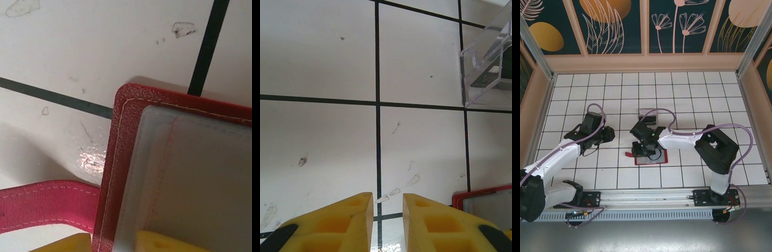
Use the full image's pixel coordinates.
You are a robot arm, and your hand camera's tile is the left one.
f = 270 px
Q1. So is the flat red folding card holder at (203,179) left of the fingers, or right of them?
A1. Right

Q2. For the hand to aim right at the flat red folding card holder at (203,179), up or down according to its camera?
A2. Up

